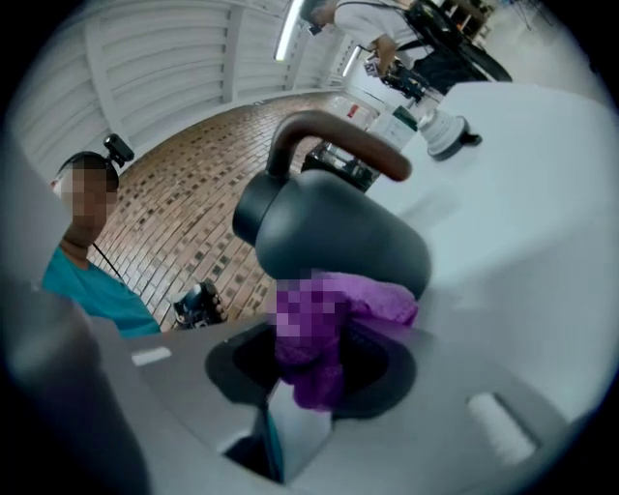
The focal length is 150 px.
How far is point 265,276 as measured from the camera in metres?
0.699

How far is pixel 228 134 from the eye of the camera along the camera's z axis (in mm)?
1058

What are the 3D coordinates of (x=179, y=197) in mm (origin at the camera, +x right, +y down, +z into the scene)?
(-820, -277, 699)

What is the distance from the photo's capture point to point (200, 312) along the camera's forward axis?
276 millimetres

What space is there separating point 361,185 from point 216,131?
1.445 m

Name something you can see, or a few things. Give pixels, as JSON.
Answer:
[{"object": "cloth", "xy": [333, 318]}]

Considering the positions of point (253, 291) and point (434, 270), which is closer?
point (434, 270)

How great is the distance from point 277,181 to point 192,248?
2.558 feet

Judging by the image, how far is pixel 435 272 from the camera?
11.9 cm

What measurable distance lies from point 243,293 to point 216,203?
1.820ft

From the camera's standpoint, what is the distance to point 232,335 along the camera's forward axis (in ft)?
0.199

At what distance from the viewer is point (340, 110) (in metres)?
1.112

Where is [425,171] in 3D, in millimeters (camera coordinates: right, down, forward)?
(214, -134, 218)

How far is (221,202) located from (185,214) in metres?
0.230

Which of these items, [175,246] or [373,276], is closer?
[373,276]

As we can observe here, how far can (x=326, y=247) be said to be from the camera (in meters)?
0.109

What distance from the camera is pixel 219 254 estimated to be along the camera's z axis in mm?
667

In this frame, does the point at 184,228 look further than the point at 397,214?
Yes
